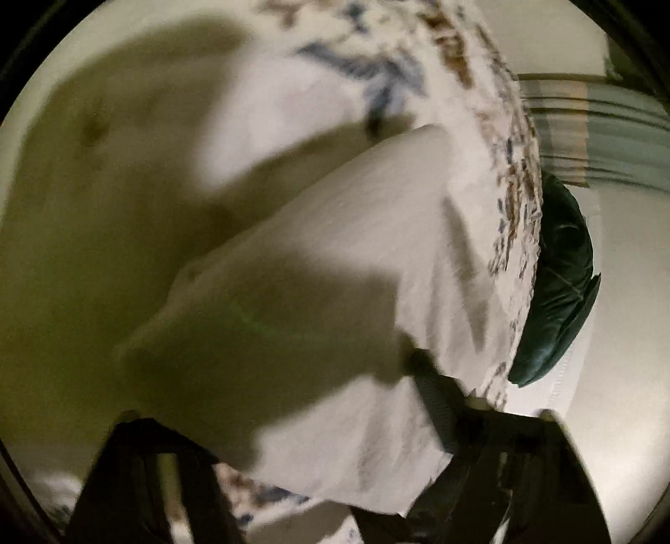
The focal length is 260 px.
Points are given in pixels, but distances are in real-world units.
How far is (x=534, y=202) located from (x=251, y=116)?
0.877 metres

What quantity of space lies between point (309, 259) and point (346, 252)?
0.019m

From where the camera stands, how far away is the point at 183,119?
0.066m

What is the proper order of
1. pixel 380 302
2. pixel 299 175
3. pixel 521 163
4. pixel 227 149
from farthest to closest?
pixel 521 163 → pixel 380 302 → pixel 299 175 → pixel 227 149

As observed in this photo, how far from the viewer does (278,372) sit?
9.7 cm

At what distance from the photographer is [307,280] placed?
10.0cm

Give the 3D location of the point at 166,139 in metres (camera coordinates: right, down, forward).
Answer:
(-0.061, -0.051, 0.064)

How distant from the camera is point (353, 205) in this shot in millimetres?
106

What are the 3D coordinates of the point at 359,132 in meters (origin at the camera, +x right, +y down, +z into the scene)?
(0.011, -0.081, 0.120)

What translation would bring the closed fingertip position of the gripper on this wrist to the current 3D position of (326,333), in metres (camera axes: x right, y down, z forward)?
(-0.005, -0.013, -0.020)

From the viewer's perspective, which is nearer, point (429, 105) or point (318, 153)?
point (318, 153)

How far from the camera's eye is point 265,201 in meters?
0.096

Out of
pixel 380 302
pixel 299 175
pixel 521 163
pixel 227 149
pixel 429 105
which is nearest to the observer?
pixel 227 149

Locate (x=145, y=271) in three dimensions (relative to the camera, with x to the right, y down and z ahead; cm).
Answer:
(-6.7, -0.4, 7.1)

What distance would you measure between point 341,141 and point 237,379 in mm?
117

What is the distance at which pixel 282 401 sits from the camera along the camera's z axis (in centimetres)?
9.9

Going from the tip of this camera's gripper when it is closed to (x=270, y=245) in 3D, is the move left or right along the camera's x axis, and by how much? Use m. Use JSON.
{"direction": "left", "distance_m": 0.024}

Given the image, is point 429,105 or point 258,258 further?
point 429,105

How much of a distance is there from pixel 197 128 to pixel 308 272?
72 millimetres

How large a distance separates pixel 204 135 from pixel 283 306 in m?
0.073

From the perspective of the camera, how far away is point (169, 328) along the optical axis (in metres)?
0.067

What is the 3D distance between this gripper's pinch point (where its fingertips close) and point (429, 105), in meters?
0.195

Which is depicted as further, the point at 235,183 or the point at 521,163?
the point at 521,163

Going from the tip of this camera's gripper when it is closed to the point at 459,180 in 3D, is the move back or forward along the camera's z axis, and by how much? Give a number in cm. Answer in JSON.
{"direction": "forward", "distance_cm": 7.6}

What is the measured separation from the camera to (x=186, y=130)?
2.68 inches

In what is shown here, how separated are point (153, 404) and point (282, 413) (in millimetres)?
55

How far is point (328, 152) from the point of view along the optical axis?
0.111 m
